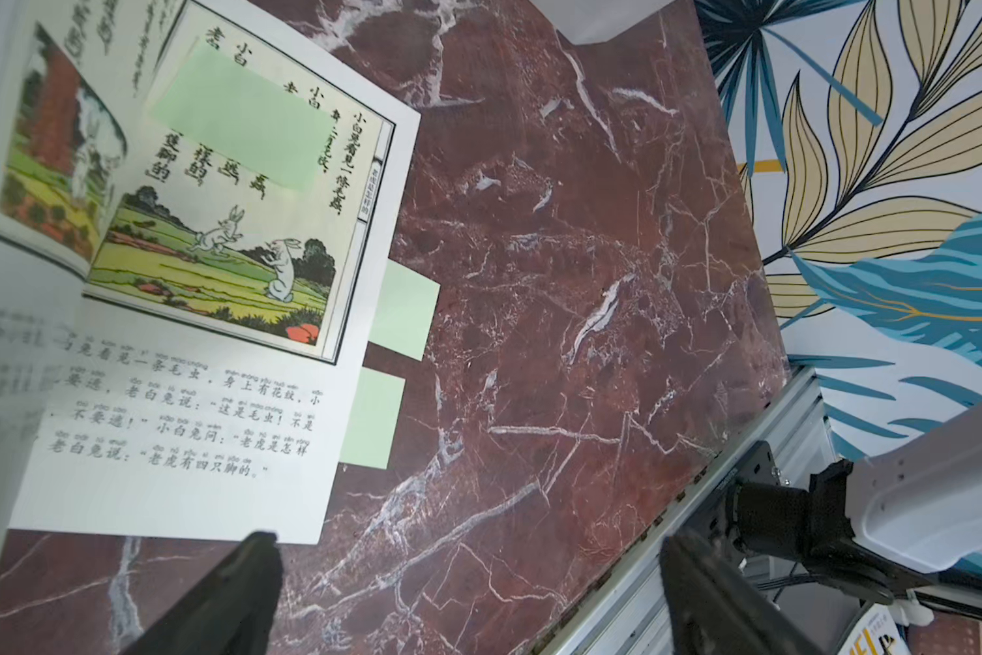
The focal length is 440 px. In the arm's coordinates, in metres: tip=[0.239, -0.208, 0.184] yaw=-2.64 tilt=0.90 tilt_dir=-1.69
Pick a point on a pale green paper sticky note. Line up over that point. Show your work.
Pale green paper sticky note: pixel (233, 112)
Spot straight below the gripper: (277, 464)
Error right in the picture ≈ -0.040 m
Error up in the picture ≈ 0.176 m
Picture right, in the arm's axes = (cos(yaw), sin(yaw)) = (cos(-2.64), sin(-2.64)) = (-0.877, -0.481)
Picture up, in the arm's axes = (-sin(yaw), cos(yaw)) = (0.481, -0.877)
Move = error right · picture right + error up · picture up = -0.040 · (-0.877, -0.481) + 0.176 · (0.481, -0.877) = (0.120, -0.135) m
New position = tip + move = (0.239, -0.208) + (0.120, -0.135) = (0.359, -0.343) m
Length of the move = √(0.120² + (-0.135)²) = 0.181 m
Lined up before the move (within 0.02 m)? 0.181 ≥ 0.02, so no
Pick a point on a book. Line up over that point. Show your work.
Book: pixel (181, 224)
Spot straight below the gripper: (277, 464)
Error right in the picture ≈ -0.056 m
Error up in the picture ≈ 0.112 m
Picture right, in the arm's axes = (cos(yaw), sin(yaw)) = (cos(-2.64), sin(-2.64)) = (-0.877, -0.481)
Picture up, in the arm's axes = (-sin(yaw), cos(yaw)) = (0.481, -0.877)
Move = error right · picture right + error up · picture up = -0.056 · (-0.877, -0.481) + 0.112 · (0.481, -0.877) = (0.103, -0.071) m
New position = tip + move = (0.239, -0.208) + (0.103, -0.071) = (0.342, -0.279) m
Length of the move = √(0.103² + (-0.071)²) = 0.125 m
Lined up before the move (within 0.02 m)? 0.125 ≥ 0.02, so no
